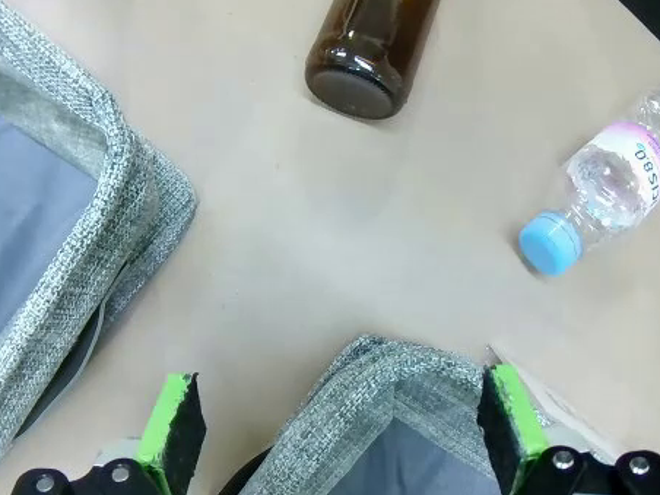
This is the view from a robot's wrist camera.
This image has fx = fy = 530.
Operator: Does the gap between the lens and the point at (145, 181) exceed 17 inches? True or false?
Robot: false
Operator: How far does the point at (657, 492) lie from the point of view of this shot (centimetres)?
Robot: 7.7
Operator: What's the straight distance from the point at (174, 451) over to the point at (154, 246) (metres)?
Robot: 0.158
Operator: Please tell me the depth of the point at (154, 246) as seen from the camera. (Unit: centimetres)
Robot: 25.0
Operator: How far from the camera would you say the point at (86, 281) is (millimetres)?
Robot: 172
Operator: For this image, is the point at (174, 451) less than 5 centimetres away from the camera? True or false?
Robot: false
